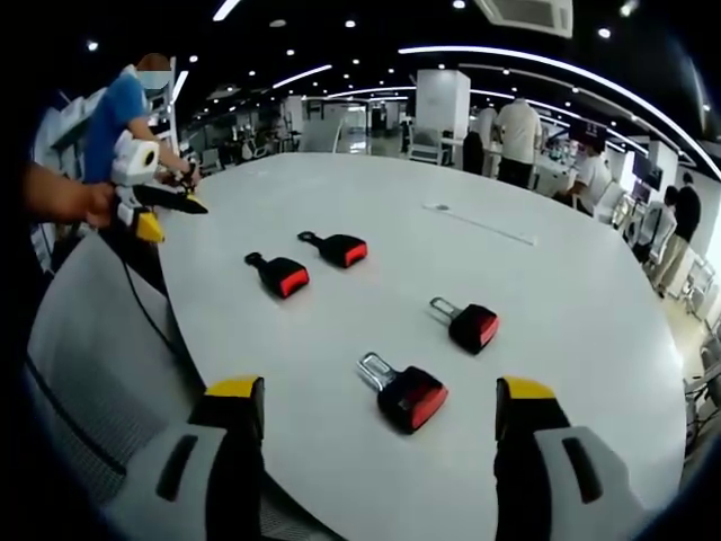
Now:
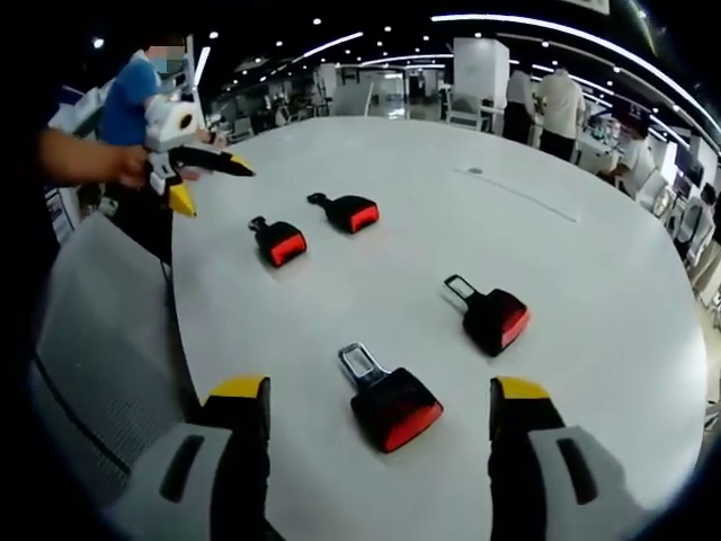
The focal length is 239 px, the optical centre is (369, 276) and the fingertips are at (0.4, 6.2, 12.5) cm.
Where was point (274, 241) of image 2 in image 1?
[280, 276]
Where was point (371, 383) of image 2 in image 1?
[389, 380]
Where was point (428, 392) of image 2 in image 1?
[435, 379]
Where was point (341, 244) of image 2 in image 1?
[337, 276]
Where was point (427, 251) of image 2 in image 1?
[410, 280]
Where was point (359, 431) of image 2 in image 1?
[384, 418]
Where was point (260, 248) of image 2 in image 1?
[265, 282]
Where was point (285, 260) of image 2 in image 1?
[291, 292]
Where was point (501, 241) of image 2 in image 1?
[470, 268]
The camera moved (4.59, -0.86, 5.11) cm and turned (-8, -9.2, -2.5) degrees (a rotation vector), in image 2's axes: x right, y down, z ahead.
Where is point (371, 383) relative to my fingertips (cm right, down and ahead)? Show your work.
In image 1: (389, 380)
Lens distortion: small
Without the rotation = (389, 380) rotated by (8, 9.2, 2.5) degrees = (423, 346)
Shift in x = 423 − 371 = 52 px
Pixels from centre = 423 − 369 = 54 px
Depth = (focal length × move right − pixels from centre × move ahead) / shift = (239 × 4.59 − 54 × 5.11) / 52 = (1097.01 − 275.94) / 52 = 821.07 / 52 = 15.8 cm
Right of the camera ≈ 0.1 cm
Down from the camera ≈ 7.6 cm
From the fingertips = (right, down, depth) − fingertips = (0.1, 7.6, 15.8) − (0.4, 6.2, 12.5) = (-0.3, 1.4, 3.3) cm
Would the fingertips close on that exact spot? no
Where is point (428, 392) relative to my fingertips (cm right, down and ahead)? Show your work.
In image 1: (435, 379)
Lens distortion: noticeable, but triangulation still works here
Without the rotation = (435, 379) rotated by (8, 9.2, 2.5) degrees = (470, 350)
Shift in x = 470 − 428 = 42 px
Pixels from centre = 470 − 369 = 101 px
Depth = (focal length × move right − pixels from centre × move ahead) / shift = (239 × 4.59 − 101 × 5.11) / 42 = (1097.01 − 516.11) / 42 = 580.9 / 42 = 13.8 cm
Right of the camera ≈ 3.9 cm
Down from the camera ≈ 7.5 cm
From the fingertips = (right, down, depth) − fingertips = (3.9, 7.5, 13.8) − (0.4, 6.2, 12.5) = (3.5, 1.3, 1.3) cm
Would the fingertips close on that exact spot? maybe
